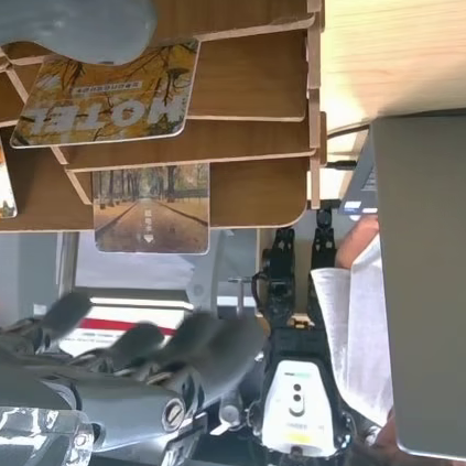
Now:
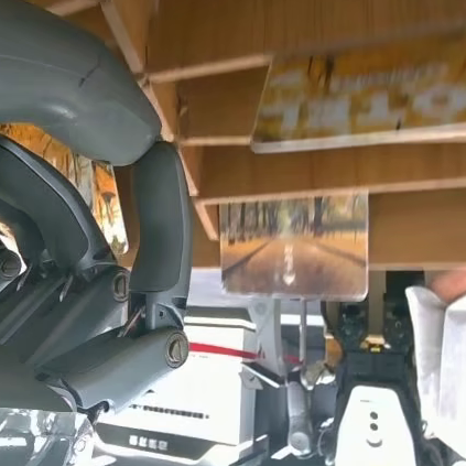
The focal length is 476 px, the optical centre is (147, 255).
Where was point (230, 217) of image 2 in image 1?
[101, 185]
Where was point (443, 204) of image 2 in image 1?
[268, 176]
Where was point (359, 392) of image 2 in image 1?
[284, 366]
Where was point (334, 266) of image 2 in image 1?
[184, 226]
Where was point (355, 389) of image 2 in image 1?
[281, 363]
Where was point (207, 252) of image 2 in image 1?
[84, 216]
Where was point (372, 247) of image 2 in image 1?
[213, 210]
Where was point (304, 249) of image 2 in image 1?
[160, 212]
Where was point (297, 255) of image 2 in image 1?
[155, 217]
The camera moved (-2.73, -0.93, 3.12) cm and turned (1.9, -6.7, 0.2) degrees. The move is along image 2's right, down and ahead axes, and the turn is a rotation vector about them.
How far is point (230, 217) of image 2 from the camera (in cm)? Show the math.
Match in image 1: (101, 185)
Lens distortion: small
Corrected for the turn = (101, 185) rotated by (-1.9, 6.7, -0.2) degrees = (157, 201)
Parallax in x = 157 − 230 = -73 px
Pixels from centre = 157 − 147 = 10 px
Depth = (focal length × move right − pixels from centre × move ahead) / parallax = (476 × (-2.73) − 10 × 3.12) / (-73) = (-1299.48 − 31.2) / (-73) = -1330.68 / (-73) = 18.2 cm
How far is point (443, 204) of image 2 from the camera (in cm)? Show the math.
Match in image 1: (268, 176)
Lens distortion: small
Corrected for the turn = (268, 176) rotated by (-1.9, 6.7, -0.2) degrees = (328, 189)
Parallax in x = 328 − 443 = -115 px
Pixels from centre = 328 − 147 = 181 px
Depth = (focal length × move right − pixels from centre × move ahead) / parallax = (476 × (-2.73) − 181 × 3.12) / (-115) = (-1299.48 − 564.72) / (-115) = -1864.2 / (-115) = 16.2 cm
